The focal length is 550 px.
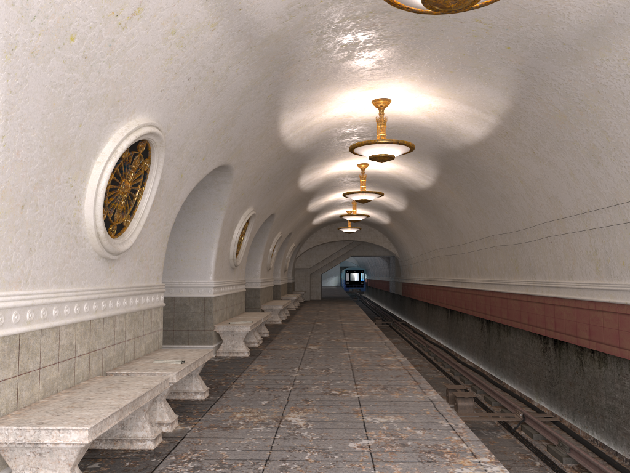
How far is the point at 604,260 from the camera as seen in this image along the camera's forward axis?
7228 mm

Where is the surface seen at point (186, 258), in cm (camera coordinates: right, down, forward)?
(-211, 36, 899)

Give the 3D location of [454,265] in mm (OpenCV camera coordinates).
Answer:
(4071, 850, 15870)

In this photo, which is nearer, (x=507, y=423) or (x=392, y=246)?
(x=507, y=423)

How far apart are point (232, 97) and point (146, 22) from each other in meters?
2.21

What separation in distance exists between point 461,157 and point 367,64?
12.9ft

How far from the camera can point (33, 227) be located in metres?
3.47

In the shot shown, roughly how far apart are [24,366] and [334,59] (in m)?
4.72

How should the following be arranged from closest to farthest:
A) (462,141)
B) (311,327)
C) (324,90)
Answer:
1. (324,90)
2. (462,141)
3. (311,327)

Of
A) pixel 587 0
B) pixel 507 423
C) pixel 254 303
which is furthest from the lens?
pixel 254 303

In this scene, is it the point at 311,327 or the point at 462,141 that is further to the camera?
the point at 311,327

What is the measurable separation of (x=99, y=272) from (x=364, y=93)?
4.93 meters

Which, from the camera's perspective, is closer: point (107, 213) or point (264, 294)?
point (107, 213)

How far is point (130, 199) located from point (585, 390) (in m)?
6.98

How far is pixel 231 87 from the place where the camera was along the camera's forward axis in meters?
5.67

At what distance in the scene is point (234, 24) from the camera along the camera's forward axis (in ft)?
15.2

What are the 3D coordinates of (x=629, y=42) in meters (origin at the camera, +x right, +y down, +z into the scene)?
(2.77, -1.71, 4.81)

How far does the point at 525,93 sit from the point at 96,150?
5.11m

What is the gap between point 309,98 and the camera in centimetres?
753

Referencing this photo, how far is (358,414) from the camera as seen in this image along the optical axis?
5206 mm

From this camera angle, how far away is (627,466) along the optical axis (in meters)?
6.73

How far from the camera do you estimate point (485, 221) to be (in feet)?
38.7

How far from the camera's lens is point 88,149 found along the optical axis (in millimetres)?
3915
